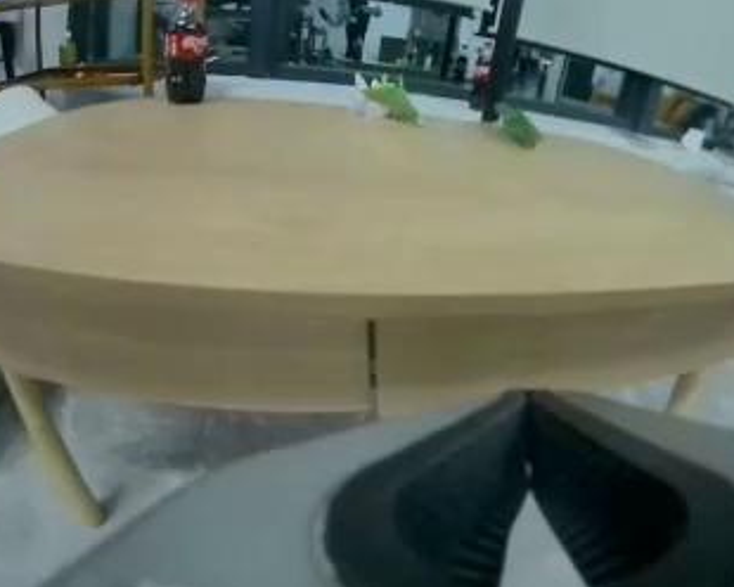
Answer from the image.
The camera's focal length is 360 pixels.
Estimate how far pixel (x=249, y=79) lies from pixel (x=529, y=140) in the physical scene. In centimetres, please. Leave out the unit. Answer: 123.1
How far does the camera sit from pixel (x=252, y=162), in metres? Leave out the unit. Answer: 0.302
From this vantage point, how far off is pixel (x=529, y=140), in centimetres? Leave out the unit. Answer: 41.3
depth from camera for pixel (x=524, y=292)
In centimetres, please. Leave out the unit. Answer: 16.4
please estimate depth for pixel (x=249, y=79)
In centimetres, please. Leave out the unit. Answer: 126.1
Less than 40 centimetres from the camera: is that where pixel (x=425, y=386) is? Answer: Yes
